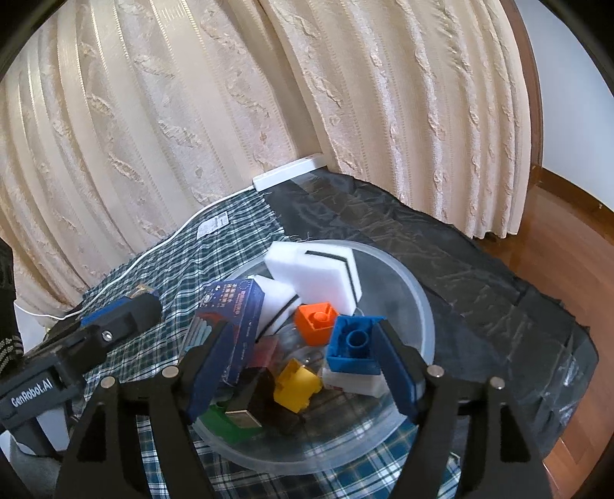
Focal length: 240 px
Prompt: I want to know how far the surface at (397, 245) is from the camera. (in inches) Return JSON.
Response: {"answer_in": 10.3}

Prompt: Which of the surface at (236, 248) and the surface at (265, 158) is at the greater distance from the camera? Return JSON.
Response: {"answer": "surface at (265, 158)"}

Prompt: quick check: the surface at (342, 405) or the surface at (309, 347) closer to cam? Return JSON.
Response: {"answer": "surface at (342, 405)"}

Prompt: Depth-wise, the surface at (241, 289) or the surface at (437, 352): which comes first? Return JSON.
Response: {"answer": "surface at (437, 352)"}

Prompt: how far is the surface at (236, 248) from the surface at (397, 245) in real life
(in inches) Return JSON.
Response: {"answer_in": 9.9}

